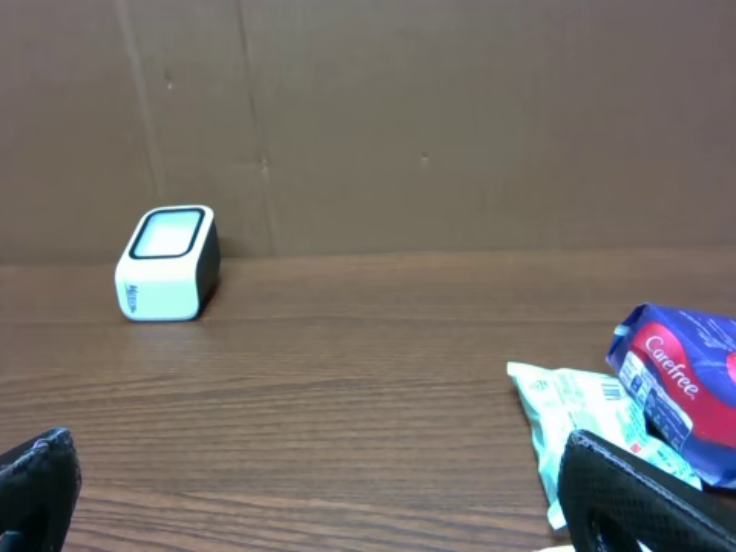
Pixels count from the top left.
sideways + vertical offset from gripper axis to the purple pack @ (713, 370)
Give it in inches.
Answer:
The alignment correction needed for the purple pack @ (713, 370) in the gripper's frame is 8.3 inches right and 3.3 inches down.
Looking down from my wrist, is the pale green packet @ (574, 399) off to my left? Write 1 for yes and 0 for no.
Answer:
0
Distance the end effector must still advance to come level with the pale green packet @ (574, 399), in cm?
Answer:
To be level with the pale green packet @ (574, 399), the gripper must still advance 19.0 centimeters.
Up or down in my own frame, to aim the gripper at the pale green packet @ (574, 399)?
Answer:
To aim directly at the pale green packet @ (574, 399), the end effector must shift, in its own frame, down.
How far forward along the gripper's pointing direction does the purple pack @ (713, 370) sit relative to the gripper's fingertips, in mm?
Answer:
To be level with the purple pack @ (713, 370), the gripper must still advance 148 millimeters.
